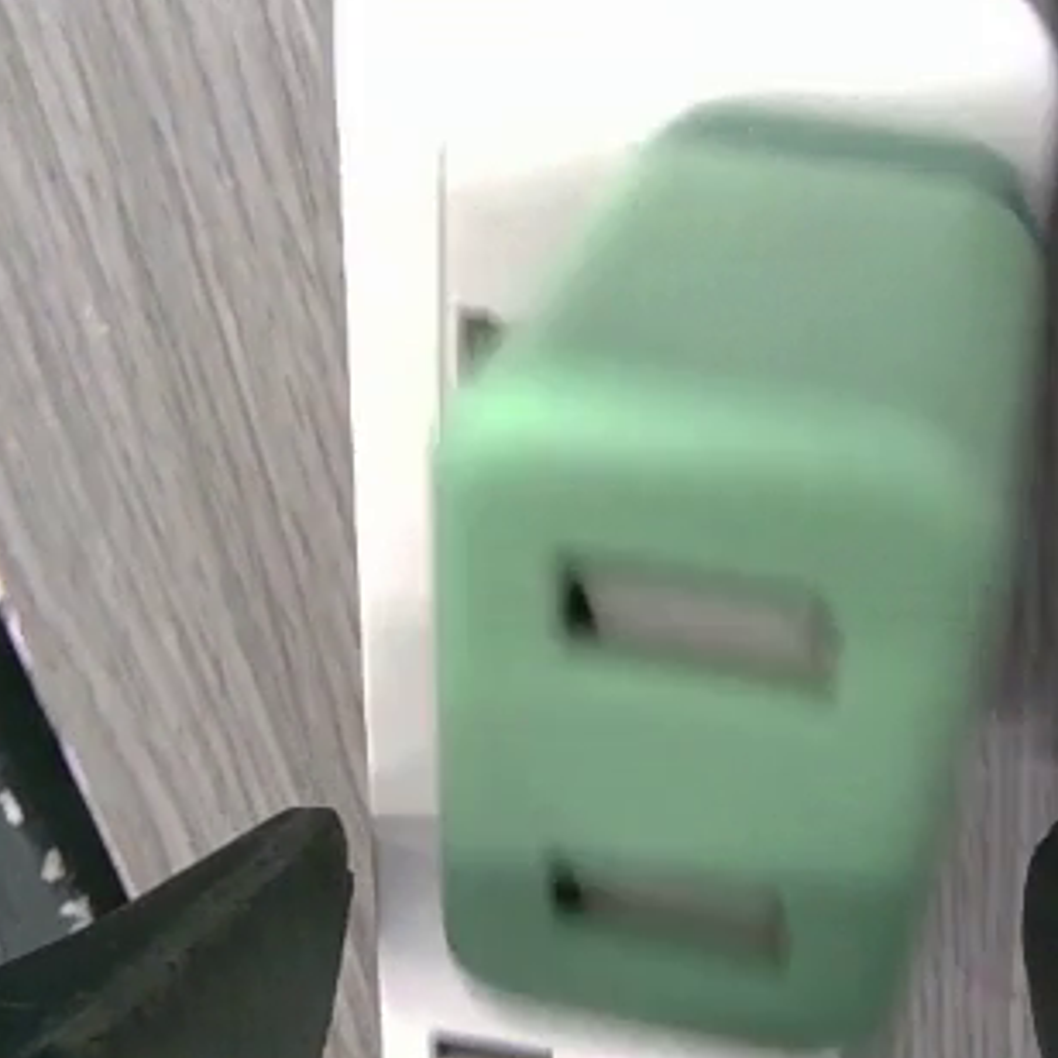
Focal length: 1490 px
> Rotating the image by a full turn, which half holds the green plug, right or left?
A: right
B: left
A
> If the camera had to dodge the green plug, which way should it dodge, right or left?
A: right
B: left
B
